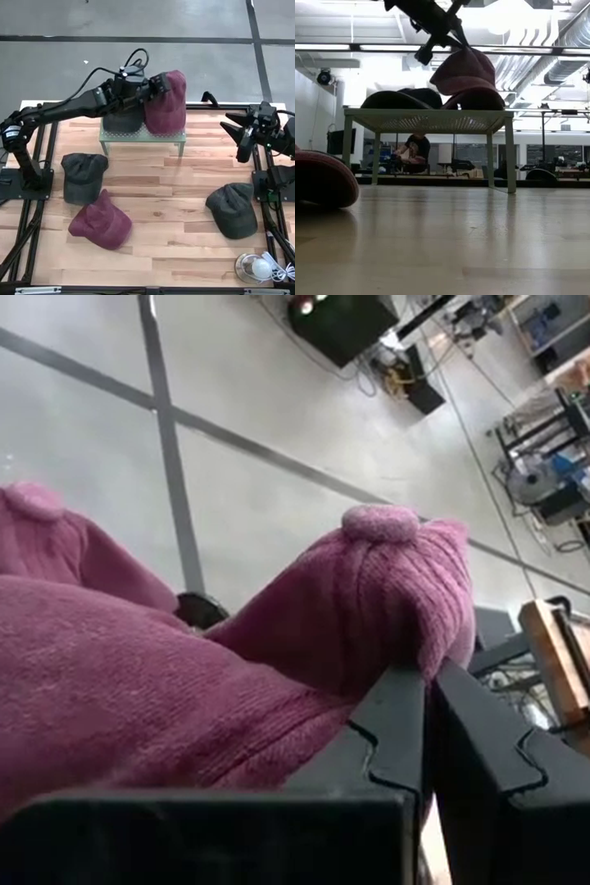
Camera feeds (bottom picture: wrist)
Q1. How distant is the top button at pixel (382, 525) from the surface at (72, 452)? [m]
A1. 1.7 m

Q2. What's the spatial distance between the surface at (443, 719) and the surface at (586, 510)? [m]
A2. 6.1 m

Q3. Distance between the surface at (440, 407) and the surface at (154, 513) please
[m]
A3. 3.8 m

